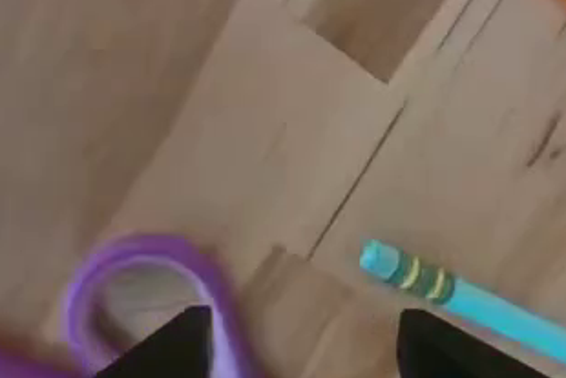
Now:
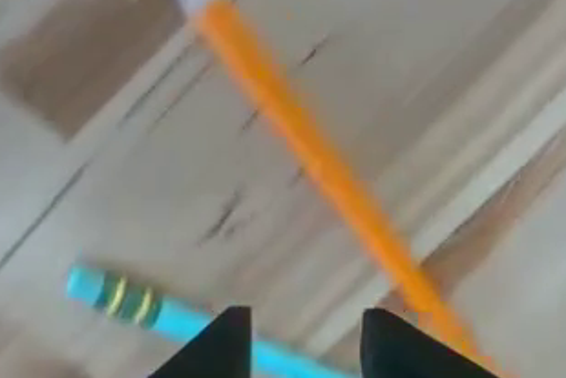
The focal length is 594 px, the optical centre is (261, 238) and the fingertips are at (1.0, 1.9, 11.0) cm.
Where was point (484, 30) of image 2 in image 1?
out of view
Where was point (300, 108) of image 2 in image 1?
out of view
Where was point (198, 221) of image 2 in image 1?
[522, 143]
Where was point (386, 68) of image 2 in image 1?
out of view
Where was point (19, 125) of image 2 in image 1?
[339, 75]
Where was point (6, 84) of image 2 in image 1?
[324, 38]
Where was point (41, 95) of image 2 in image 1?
[356, 42]
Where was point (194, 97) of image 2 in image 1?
[507, 7]
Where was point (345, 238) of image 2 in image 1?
out of view
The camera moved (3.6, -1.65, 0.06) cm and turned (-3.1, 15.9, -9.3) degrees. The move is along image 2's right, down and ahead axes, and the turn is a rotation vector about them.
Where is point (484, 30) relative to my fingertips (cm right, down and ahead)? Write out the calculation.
Match in image 1: out of view, so can't triangulate
Estimated depth ≈ 13.8 cm
Right of the camera = (x - centre x) × depth / focal length = (484 - 261) × 13.8 / 594 = 5.2 cm
Down from the camera = (y - centre y) × depth / focal length = (30 - 238) × 13.8 / 594 = -4.8 cm
Offset = (right, down, depth) - fingertips = (5.2, -4.8, 13.8) - (1.0, 1.9, 11.0) = (4.2, -6.7, 2.8) cm
Would the fingertips close on that exact spot? no
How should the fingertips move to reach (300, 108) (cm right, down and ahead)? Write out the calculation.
Match in image 1: out of view, so can't triangulate
Estimated depth ≈ 13.1 cm
Right of the camera = (x - centre x) × depth / focal length = (300 - 261) × 13.1 / 594 = 0.9 cm
Down from the camera = (y - centre y) × depth / focal length = (108 - 238) × 13.1 / 594 = -2.9 cm
Offset = (right, down, depth) - fingertips = (0.9, -2.9, 13.1) - (1.0, 1.9, 11.0) = (-0.1, -4.8, 2.1) cm
Would the fingertips close on that exact spot? no
